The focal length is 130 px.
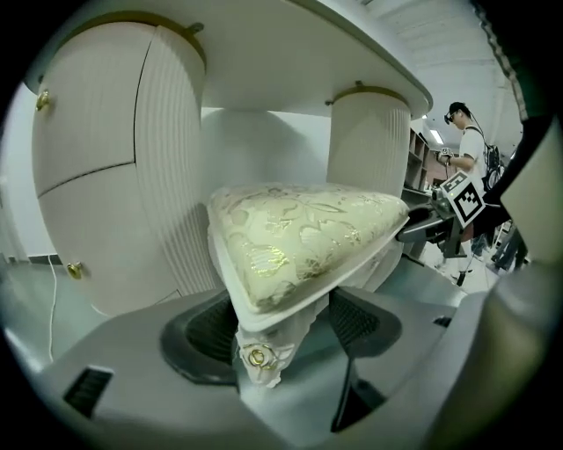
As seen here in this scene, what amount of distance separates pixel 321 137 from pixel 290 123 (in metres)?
0.208

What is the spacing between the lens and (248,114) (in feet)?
1.665

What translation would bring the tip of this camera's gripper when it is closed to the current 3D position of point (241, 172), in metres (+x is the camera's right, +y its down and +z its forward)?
(-0.206, -0.296, 0.496)

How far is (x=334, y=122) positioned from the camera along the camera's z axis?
0.345m

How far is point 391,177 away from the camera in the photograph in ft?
1.010

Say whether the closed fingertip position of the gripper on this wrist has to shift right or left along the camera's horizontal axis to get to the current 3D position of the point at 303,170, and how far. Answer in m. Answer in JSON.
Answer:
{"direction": "right", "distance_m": 0.109}

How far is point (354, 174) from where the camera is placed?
1.149ft

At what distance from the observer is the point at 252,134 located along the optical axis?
0.553m

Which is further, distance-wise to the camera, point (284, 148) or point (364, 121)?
point (284, 148)

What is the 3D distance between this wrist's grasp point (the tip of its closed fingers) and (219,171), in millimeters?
624

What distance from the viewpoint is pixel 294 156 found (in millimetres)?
667

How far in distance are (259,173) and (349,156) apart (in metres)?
0.431

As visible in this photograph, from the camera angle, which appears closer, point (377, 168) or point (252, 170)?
point (377, 168)

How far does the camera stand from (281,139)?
0.608 meters

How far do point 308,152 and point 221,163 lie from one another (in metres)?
0.466

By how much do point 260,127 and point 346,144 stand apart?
0.424m

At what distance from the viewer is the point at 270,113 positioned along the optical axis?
538 millimetres

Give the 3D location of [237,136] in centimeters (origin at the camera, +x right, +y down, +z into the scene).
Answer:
(-20.5, -39.9, 53.6)

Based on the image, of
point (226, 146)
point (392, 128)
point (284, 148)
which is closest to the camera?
point (392, 128)

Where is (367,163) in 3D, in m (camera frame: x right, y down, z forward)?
(0.238, -0.168, 0.318)

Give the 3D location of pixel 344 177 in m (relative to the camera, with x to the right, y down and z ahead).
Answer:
(0.193, -0.139, 0.380)

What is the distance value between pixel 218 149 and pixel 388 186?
0.676m

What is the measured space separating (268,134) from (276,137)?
0.138 feet

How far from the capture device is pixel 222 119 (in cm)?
48.1

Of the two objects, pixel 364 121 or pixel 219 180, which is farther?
pixel 219 180

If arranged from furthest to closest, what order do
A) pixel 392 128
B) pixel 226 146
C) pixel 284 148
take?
pixel 284 148 → pixel 226 146 → pixel 392 128
